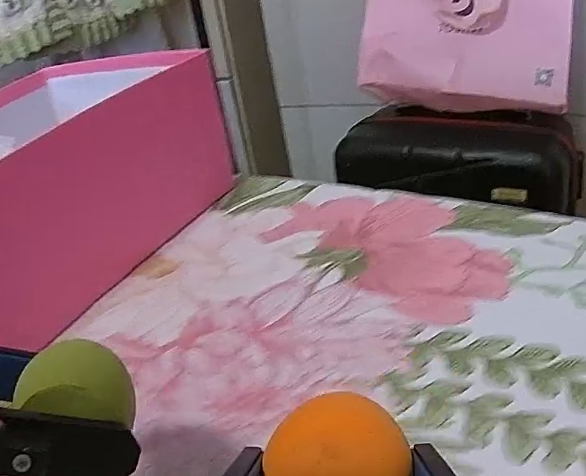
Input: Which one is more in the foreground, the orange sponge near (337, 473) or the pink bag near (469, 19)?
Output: Looks like the orange sponge.
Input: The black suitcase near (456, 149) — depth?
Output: 32.1 in.
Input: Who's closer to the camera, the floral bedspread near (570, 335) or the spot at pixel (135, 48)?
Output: Looks like the floral bedspread near (570, 335).
